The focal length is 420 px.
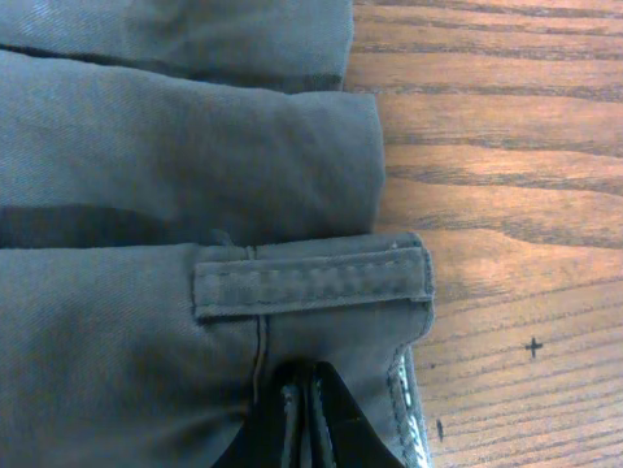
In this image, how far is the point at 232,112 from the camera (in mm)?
103

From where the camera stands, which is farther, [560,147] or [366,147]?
[560,147]

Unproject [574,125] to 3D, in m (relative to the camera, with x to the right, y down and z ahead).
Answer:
(0.086, -0.036, 0.139)

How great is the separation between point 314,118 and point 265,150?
1.5cm

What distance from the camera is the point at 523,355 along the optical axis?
132mm

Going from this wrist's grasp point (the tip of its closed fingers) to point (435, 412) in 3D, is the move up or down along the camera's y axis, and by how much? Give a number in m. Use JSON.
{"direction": "down", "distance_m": 0.019}

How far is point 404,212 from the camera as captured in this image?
126 mm

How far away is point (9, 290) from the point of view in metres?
0.090

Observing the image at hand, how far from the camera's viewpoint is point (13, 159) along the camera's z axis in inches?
3.84

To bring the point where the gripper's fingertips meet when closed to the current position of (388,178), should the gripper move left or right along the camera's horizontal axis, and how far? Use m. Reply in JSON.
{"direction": "right", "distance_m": 0.025}

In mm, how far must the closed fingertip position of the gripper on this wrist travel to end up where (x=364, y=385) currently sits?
20

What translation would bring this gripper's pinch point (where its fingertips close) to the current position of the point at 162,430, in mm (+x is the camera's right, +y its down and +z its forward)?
(-33, 13, 4)

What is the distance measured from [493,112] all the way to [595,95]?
3.9 centimetres

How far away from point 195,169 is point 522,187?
10.0cm

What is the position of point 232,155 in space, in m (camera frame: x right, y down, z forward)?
(-0.020, -0.019, 0.104)

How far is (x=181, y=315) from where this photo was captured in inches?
3.69

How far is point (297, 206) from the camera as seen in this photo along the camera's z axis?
4.25 inches

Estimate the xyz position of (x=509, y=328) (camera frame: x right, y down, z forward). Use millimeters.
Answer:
(62, 29, 132)

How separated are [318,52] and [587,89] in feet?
0.304

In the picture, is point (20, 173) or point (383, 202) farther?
point (383, 202)

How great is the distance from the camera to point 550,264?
13.6 cm

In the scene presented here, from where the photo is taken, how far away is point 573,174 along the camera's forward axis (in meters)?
0.138

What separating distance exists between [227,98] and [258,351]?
0.061m

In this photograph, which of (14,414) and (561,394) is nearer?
(14,414)

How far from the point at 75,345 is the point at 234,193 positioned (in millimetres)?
50
